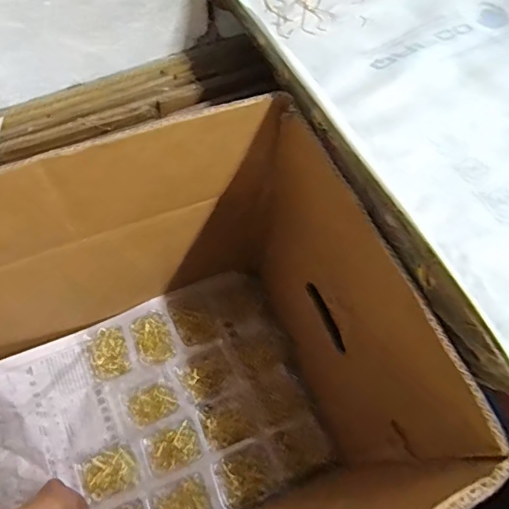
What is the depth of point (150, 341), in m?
0.70
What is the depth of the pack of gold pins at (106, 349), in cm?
70.3
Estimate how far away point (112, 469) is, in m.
0.63
